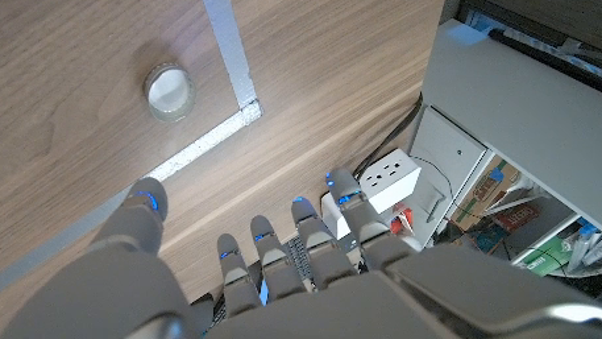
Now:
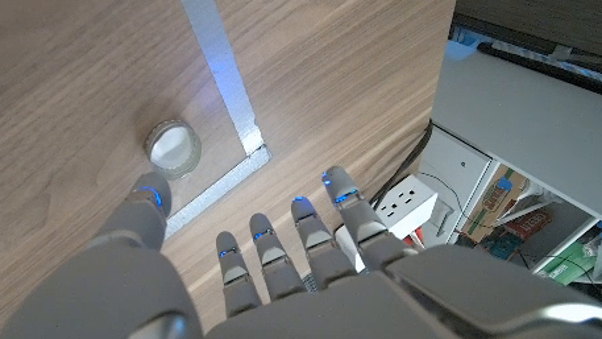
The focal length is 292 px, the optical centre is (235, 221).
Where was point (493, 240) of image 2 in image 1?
[480, 230]
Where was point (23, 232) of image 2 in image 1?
[28, 158]
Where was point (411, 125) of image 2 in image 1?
[401, 98]
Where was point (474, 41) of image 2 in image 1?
[487, 27]
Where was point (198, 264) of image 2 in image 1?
[188, 212]
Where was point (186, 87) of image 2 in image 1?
[185, 32]
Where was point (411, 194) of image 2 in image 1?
[396, 167]
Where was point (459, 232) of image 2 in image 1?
[447, 220]
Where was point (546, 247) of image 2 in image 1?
[528, 239]
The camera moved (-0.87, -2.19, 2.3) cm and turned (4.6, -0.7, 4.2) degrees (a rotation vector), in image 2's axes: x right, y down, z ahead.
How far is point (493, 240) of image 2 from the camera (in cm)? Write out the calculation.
In image 1: (480, 230)
Lens distortion: small
With the camera's turn undone = (480, 230) rotated by (-4.6, 0.7, -4.2) degrees = (488, 235)
Parallax in x = 488 - 493 = -5 px, too small to triangulate
Depth by eye ~ 173.9 cm
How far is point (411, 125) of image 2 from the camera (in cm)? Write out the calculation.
In image 1: (401, 98)
Lens distortion: small, but non-square pixels can throw off triangulation
Depth by eye ~ 35.2 cm
